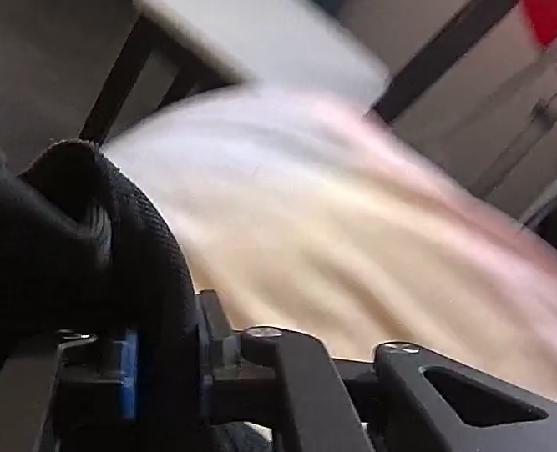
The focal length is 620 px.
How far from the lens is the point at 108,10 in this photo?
5.425 feet

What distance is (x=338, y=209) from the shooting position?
0.408 m

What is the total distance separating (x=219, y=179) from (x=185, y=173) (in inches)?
0.85

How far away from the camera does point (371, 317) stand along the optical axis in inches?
14.26

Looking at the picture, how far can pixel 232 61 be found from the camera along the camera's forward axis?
0.955 m

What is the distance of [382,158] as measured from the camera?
18.86 inches

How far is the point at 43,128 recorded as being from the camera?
126.9cm

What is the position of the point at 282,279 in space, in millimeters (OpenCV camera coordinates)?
(3, 30, 352)

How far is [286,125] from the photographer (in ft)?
1.547

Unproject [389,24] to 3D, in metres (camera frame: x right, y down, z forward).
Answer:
(0.317, -0.541, 1.645)

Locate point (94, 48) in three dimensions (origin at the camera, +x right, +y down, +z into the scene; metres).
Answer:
(-0.464, -0.455, 1.517)

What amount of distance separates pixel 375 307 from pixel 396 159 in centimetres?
16.1

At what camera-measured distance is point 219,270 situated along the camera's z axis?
13.33 inches

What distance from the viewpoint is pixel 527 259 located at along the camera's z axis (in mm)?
480
